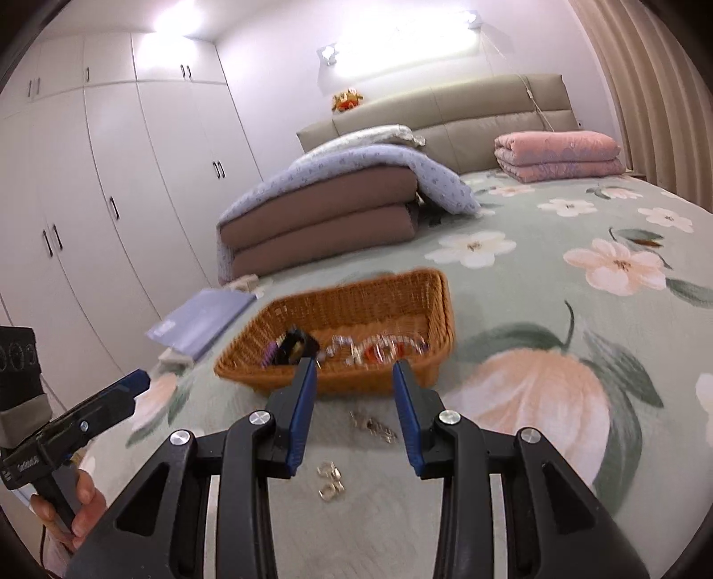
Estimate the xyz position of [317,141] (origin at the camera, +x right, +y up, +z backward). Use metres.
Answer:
(-0.257, 1.053, -1.637)

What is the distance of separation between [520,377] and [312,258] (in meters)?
0.66

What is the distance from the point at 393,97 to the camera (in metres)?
1.41

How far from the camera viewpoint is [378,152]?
2.110 feet

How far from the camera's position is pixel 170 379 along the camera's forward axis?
1.490 feet

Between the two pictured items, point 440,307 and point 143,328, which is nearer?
point 440,307

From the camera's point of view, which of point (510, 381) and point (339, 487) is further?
point (510, 381)

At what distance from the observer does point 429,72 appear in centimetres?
134.5

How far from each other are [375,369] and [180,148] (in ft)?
6.10

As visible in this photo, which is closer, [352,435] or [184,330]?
[352,435]

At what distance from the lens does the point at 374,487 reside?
0.19 m

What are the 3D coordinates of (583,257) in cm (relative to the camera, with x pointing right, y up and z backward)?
(40.1, 6.9, -35.4)

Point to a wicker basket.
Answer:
(428, 307)

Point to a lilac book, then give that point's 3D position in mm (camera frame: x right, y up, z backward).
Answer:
(201, 321), at (-367, -59, -575)

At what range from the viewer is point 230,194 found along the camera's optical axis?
1.72 metres

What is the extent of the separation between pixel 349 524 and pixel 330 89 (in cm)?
221.2

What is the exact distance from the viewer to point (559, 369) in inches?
8.41

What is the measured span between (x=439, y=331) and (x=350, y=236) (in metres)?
0.52

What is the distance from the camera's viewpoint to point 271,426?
0.07 meters
